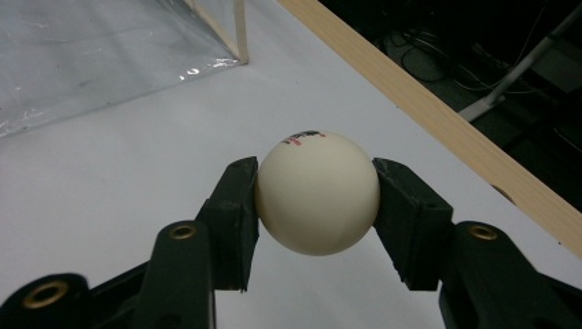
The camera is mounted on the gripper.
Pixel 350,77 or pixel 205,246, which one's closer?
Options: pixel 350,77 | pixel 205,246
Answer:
pixel 205,246
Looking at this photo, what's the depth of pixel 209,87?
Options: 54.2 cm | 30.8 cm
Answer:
30.8 cm
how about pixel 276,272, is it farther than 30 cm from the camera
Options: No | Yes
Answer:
No
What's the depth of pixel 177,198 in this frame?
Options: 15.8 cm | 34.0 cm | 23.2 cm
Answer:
23.2 cm
